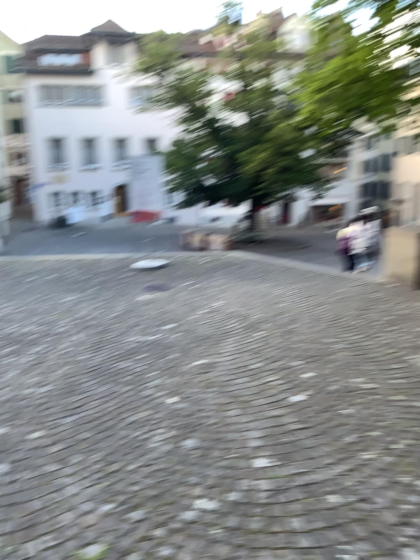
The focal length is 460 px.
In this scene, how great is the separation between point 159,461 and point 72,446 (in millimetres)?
548

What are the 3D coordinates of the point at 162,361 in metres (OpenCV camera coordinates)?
(-0.41, 0.75, 4.01)

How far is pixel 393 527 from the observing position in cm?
185

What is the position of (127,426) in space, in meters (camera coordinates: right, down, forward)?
(-0.50, 0.92, 2.81)

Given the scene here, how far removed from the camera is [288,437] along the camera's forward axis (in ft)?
8.53

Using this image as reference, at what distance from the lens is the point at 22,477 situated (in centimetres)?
229

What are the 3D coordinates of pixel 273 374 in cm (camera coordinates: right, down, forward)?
(50, 78, 363)

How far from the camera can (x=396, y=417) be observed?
282cm

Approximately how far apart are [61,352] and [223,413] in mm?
2054

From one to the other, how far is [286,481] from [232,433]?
0.55 meters

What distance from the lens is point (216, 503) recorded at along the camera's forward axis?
6.63 feet

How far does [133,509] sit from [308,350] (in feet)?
8.34

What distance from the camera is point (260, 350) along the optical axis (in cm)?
424

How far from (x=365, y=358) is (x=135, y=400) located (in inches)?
77.8

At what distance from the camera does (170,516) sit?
6.35 ft

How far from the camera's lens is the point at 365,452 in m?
2.41

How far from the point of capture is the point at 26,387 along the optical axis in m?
3.51
